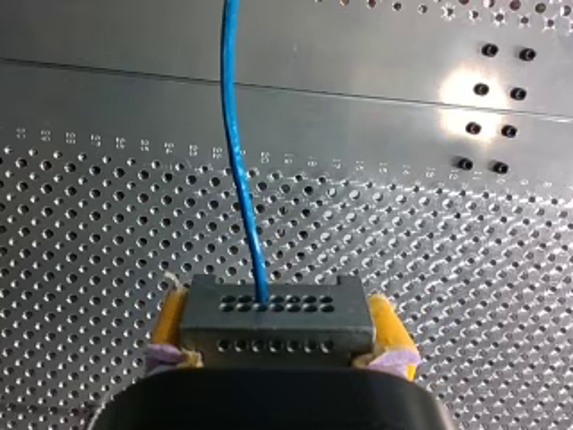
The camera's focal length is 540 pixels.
From the spot at pixel x=267, y=24, how far is the spot at pixel x=550, y=335? In cm, please.
=> 37.7
From the spot at pixel x=509, y=92, how far is the spot at pixel x=491, y=40? In cm, please.
=> 4.4
From the spot at pixel x=77, y=249, how far is the spot at pixel x=282, y=249? In cm, please.
=> 17.8
Between the spot at pixel x=491, y=40 and the spot at pixel x=550, y=335, which is further from where the shot was taken?
=> spot at pixel x=550, y=335
What distance is the spot at pixel x=416, y=217 from the camera at? In cm, please.
=> 46.9
What's the camera depth reading for the spot at pixel x=509, y=92? In cm, please.
=> 44.2
